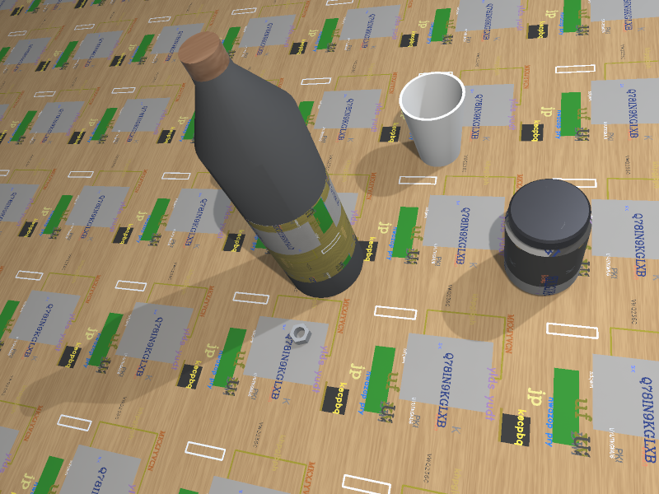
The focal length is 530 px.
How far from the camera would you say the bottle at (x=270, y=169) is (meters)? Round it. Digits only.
0.40
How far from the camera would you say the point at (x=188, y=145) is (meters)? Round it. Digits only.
0.77
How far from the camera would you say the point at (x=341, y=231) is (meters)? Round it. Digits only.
0.52
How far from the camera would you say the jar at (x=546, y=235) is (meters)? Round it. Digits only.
0.44
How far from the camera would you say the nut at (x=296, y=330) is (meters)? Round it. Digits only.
0.57
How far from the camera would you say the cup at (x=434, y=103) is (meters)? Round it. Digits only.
0.62
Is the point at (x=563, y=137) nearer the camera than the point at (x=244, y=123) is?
no
